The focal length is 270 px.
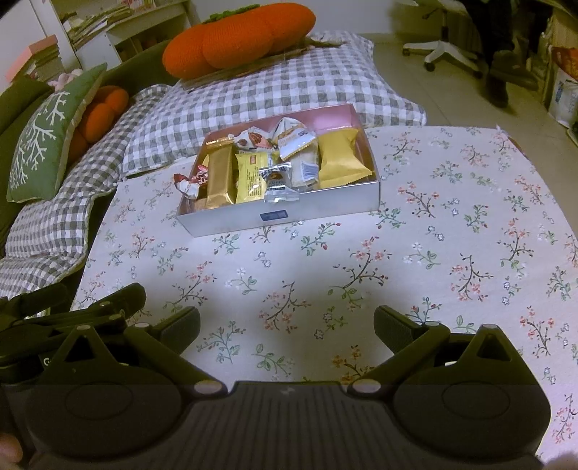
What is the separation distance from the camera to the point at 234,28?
0.386 metres

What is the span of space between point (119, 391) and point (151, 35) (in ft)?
7.251

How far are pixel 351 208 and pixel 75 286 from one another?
45.3 cm

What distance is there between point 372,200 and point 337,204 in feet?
0.134

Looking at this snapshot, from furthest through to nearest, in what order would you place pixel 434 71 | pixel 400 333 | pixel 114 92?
pixel 434 71
pixel 114 92
pixel 400 333

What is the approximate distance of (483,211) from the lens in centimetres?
26.5

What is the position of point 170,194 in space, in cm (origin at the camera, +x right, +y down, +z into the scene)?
(-19.3, -8.5, 41.2)

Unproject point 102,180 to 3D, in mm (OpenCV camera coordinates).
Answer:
(-381, -134, 449)

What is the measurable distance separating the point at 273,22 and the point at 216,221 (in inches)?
16.45

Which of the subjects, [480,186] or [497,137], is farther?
[497,137]

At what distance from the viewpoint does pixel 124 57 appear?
114.2 centimetres

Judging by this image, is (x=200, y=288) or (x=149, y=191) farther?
(x=149, y=191)

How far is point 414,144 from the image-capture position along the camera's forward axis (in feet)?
1.160

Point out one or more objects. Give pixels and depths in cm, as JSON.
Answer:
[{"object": "gold bar", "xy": [218, 175], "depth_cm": 31.9}, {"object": "red-and-white candy", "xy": [188, 184], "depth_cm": 32.2}, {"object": "shallow silver box", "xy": [230, 224], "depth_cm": 32.5}, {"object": "floral cloth", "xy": [451, 235], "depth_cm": 26.1}]

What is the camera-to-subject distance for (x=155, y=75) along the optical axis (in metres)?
0.634

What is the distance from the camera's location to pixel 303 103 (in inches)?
15.61

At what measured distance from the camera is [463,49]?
1.126 m

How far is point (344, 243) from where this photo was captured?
0.286 meters
